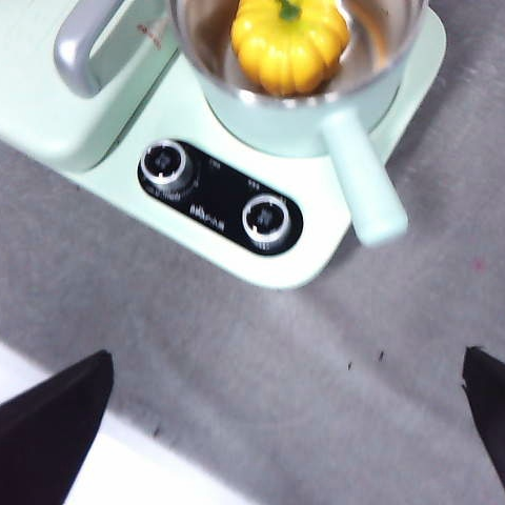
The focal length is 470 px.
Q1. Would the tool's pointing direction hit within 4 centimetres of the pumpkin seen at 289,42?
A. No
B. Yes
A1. A. No

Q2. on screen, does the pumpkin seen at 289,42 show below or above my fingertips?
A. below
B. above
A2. B. above

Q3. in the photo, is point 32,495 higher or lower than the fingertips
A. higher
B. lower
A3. B. lower

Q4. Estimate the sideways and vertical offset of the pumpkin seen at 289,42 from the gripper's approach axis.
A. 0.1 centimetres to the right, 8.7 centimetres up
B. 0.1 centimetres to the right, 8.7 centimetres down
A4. A. 0.1 centimetres to the right, 8.7 centimetres up

